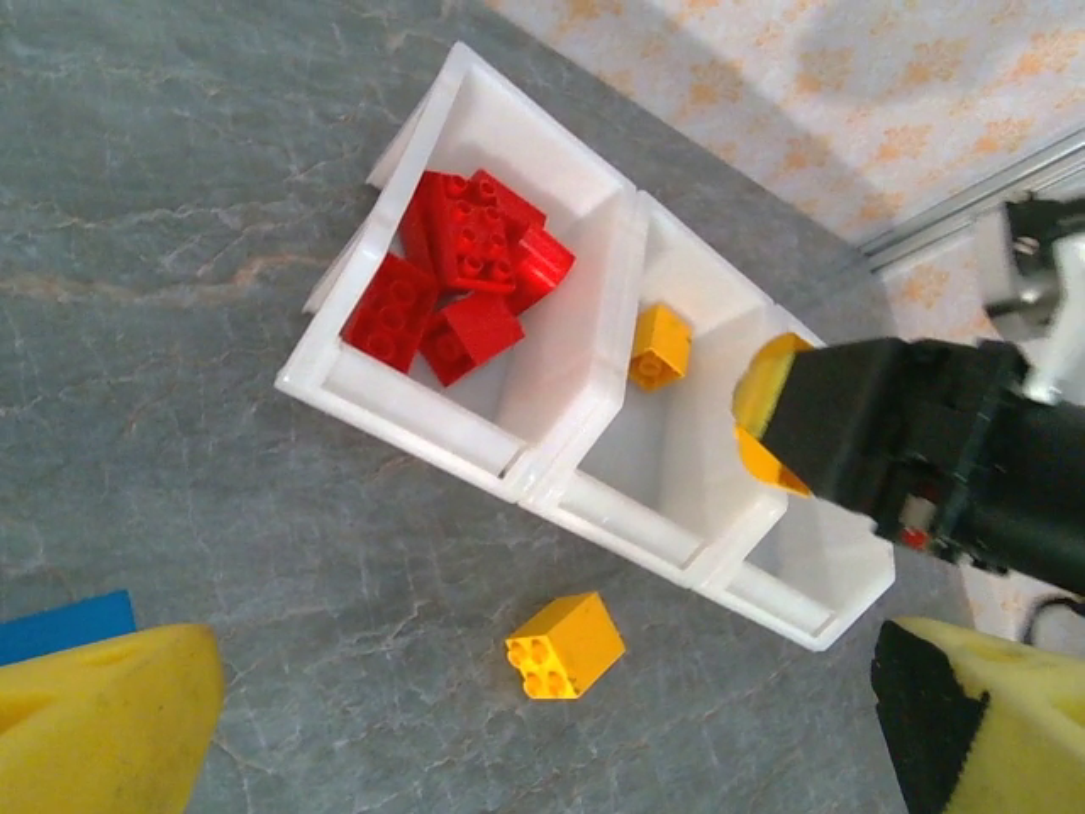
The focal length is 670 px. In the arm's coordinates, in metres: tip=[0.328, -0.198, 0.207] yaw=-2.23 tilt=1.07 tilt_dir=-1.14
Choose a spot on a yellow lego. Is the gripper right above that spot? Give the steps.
Yellow lego: at (567, 645)
Where the gripper would land: (191, 693)
Gap right in the picture ≈ 0.144 m
Gap up in the picture ≈ 0.022 m
Picture right, in the arm's axes = (cos(yaw), sin(yaw)) = (cos(-2.23), sin(-2.23)) = (-0.612, -0.790)
Picture up, in the arm's axes = (-sin(yaw), cos(yaw)) = (0.790, -0.612)
Move = gap right × picture right + gap up × picture up = 0.144 × (-0.612, -0.790) + 0.022 × (0.790, -0.612) = (-0.071, -0.127) m
New position = tip + move = (0.328, -0.198) + (-0.071, -0.127) = (0.257, -0.325) m
Distance to move = √((-0.071)² + (-0.127)²) = 0.145 m
Lined up (within 0.02 m)? 0.145 ≥ 0.02, so no
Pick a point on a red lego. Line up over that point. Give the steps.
Red lego: at (477, 326)
Where the gripper would land: (191, 693)
Gap right in the picture ≈ 0.089 m
Gap up in the picture ≈ 0.165 m
Picture right, in the arm's axes = (cos(yaw), sin(yaw)) = (cos(-2.23), sin(-2.23)) = (-0.612, -0.790)
Picture up, in the arm's axes = (-sin(yaw), cos(yaw)) = (0.790, -0.612)
Move = gap right × picture right + gap up × picture up = 0.089 × (-0.612, -0.790) + 0.165 × (0.790, -0.612) = (0.076, -0.171) m
New position = tip + move = (0.328, -0.198) + (0.076, -0.171) = (0.404, -0.369) m
Distance to move = √(0.076² + (-0.171)²) = 0.187 m
Lined up to begin with (within 0.02 m)? 0.187 ≥ 0.02, so no
